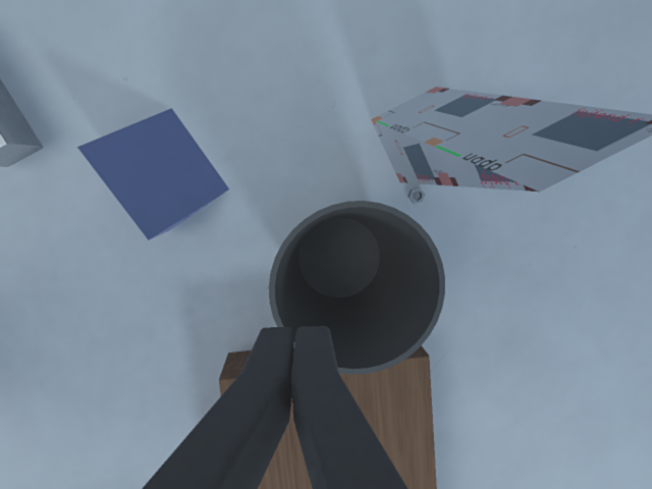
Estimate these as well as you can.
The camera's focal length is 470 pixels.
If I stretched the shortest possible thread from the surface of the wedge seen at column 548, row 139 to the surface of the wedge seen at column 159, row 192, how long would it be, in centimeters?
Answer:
Approximately 11 centimetres
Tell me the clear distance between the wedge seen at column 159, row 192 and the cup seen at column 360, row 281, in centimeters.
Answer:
Approximately 6 centimetres
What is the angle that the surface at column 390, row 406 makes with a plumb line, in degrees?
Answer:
Approximately 90°
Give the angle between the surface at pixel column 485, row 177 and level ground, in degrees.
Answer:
Approximately 90°
